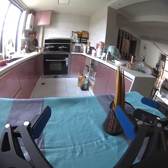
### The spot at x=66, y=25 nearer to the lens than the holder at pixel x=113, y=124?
no

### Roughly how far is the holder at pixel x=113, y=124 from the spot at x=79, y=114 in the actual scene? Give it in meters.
It comes to 0.136 meters.

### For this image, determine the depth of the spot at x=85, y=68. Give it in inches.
It's about 82.2 inches away.

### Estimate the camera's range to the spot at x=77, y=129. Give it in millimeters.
About 226 millimeters from the camera.

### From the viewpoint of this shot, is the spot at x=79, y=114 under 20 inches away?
yes

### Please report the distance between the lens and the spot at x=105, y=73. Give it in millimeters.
1134 millimeters or so.

